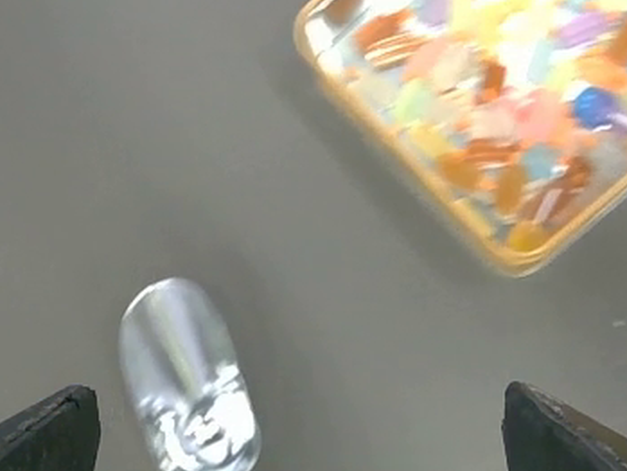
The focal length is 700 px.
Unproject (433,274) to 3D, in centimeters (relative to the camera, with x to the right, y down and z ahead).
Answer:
(6.8, 2.3, 40.1)

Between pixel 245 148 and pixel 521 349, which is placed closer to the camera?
pixel 521 349

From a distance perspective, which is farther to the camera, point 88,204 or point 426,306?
point 88,204

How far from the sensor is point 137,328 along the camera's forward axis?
364mm

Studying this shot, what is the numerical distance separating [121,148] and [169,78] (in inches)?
2.17

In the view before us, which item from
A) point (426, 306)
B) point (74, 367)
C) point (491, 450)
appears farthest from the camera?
point (74, 367)

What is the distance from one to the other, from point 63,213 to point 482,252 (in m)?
0.27

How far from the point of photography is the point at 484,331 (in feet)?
1.27

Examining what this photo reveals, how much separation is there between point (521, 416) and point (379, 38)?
0.33m

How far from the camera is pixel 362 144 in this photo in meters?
0.43

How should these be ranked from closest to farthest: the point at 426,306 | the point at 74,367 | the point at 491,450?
the point at 491,450
the point at 426,306
the point at 74,367

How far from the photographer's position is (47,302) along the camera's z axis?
449 mm

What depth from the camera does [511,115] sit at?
40.3 centimetres

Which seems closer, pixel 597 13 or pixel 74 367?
pixel 597 13

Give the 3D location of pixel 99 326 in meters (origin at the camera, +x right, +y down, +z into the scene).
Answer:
(-0.135, 0.058, 0.437)

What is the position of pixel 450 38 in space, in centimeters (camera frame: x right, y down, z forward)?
(7.9, -11.3, 42.2)

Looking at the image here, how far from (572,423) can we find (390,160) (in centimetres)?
31.5

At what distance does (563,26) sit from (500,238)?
0.12 metres

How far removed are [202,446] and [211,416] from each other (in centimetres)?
2.0

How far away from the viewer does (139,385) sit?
1.197ft

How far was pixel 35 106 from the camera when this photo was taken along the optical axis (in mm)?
482

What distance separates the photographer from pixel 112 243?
1.469 feet

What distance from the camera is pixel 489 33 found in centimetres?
41.7
